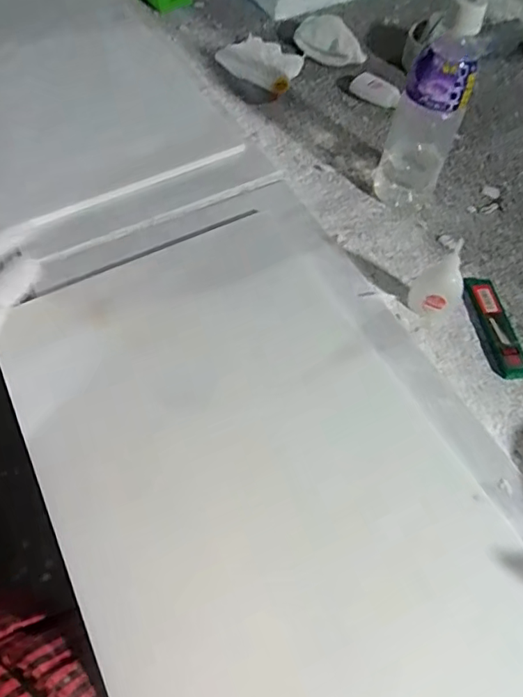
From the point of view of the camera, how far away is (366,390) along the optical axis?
1.504 feet

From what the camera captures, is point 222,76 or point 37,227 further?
point 222,76

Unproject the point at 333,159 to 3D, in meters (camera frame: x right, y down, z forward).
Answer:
(0.088, -0.231, 0.636)

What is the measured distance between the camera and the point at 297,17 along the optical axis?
81.1 centimetres

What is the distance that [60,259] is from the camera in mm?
538

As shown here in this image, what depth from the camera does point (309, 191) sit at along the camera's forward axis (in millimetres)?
607

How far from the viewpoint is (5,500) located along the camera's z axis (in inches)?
50.26

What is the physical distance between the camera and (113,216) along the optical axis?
562mm

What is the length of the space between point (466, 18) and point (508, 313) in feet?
0.88

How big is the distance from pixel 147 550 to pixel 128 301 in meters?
0.23

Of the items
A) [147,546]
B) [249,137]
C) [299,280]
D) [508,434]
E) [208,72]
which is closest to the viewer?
[147,546]

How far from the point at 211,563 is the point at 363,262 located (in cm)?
33.1

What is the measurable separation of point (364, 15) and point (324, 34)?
0.17 m

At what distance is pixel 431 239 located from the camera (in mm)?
577

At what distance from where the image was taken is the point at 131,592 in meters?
0.40

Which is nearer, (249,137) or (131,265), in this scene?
(131,265)

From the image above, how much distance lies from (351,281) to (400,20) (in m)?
0.54

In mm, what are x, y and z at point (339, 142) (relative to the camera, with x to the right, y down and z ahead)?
(98, -260, 658)

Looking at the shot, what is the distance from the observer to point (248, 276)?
1.702ft

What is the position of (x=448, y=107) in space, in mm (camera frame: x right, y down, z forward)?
(176, -227, 490)

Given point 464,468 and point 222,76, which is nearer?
point 464,468

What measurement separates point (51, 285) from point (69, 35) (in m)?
0.47

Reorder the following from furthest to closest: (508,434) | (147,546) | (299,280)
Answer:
1. (299,280)
2. (508,434)
3. (147,546)
